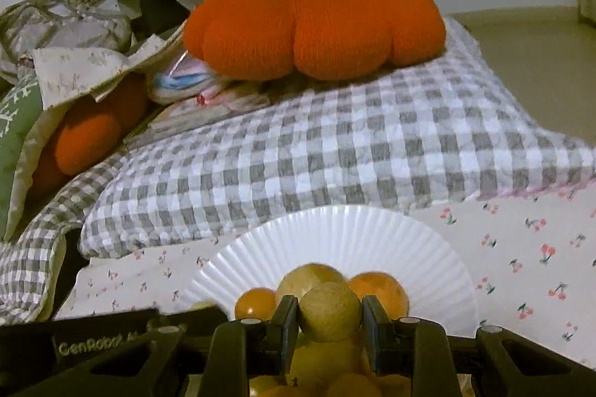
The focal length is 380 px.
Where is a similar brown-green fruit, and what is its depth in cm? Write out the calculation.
Pixel: (331, 310)
Edge pixels: (328, 281), (333, 342)
Apparent size = sqrt((333 - 328)**2 + (342 - 281)**2) = 61 px
Real size ~ 2.4 cm
Depth = focal length * real size / apparent size = 380 * 2.4 / 61 = 15.0 cm
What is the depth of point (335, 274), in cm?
24.0
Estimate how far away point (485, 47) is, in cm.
162.3
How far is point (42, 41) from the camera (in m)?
0.729
